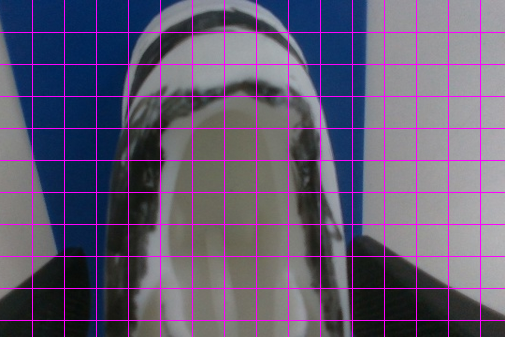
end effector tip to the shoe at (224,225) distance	4 cm
